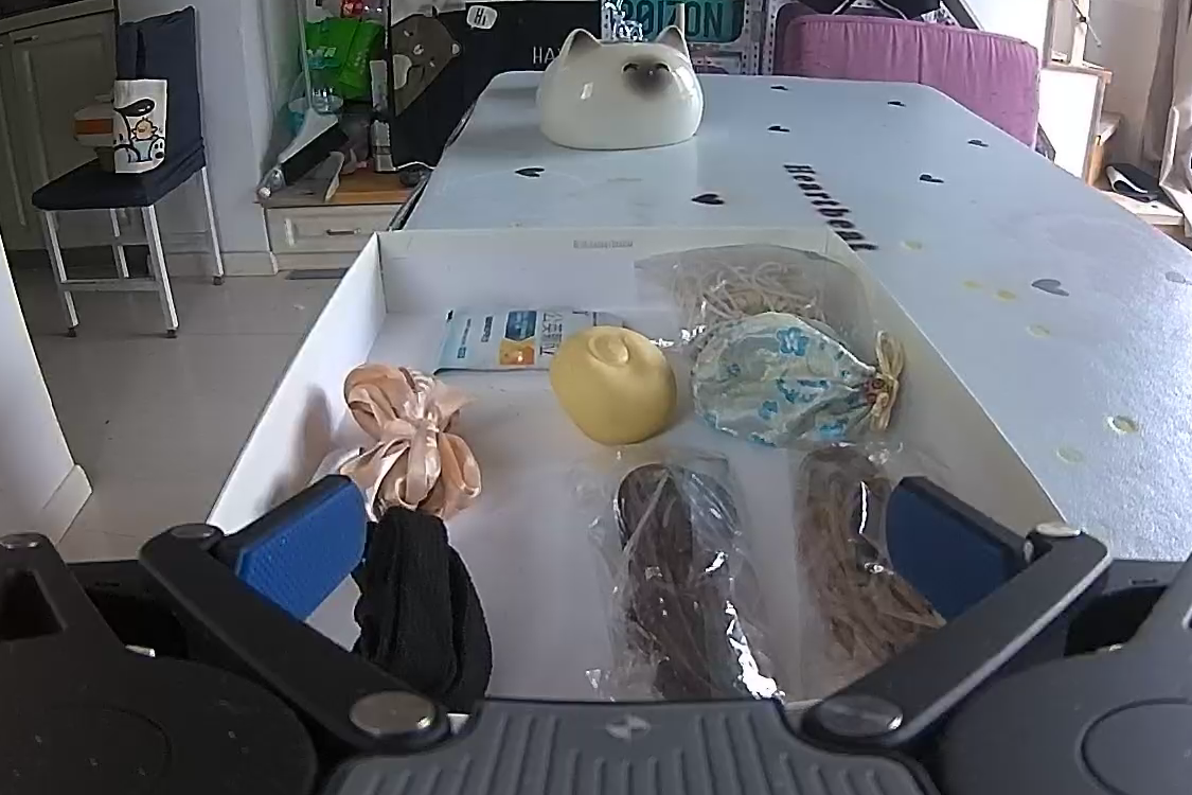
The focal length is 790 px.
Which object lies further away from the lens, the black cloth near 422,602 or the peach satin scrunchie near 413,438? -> the peach satin scrunchie
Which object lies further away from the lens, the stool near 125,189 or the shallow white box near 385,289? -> the stool
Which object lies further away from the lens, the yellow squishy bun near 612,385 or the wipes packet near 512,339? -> the wipes packet
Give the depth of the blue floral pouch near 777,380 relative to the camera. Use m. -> 0.335 m
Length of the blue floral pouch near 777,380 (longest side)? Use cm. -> 9.3 cm
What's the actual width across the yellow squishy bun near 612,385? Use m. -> 0.051 m
